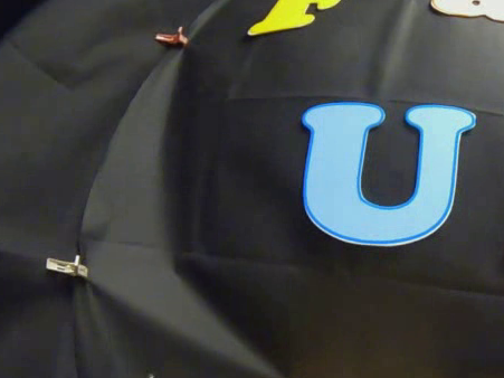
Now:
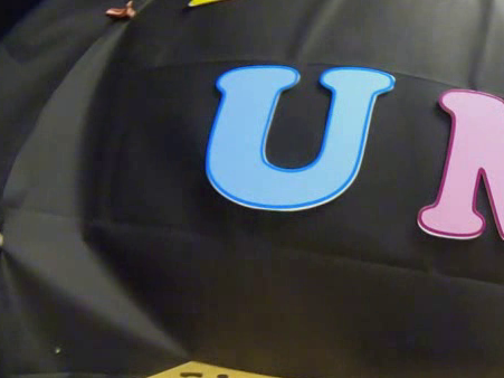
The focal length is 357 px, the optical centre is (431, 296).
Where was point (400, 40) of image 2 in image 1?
[472, 75]
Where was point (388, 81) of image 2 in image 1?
[469, 118]
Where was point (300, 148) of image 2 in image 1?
[395, 186]
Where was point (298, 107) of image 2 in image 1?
[388, 146]
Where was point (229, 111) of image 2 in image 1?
[320, 148]
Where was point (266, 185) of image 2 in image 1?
[366, 221]
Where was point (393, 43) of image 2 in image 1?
[466, 77]
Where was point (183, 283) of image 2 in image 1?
[284, 312]
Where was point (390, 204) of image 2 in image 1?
[481, 236]
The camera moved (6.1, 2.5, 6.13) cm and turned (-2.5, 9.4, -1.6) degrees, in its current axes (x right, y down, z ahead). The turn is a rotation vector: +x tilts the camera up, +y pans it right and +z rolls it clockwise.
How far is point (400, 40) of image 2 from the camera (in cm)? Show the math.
In image 1: (472, 75)
Lens distortion: too large to triangulate
Depth ~ 51.9 cm
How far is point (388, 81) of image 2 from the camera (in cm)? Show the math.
In image 1: (469, 118)
Lens distortion: too large to triangulate
Depth ~ 52.8 cm
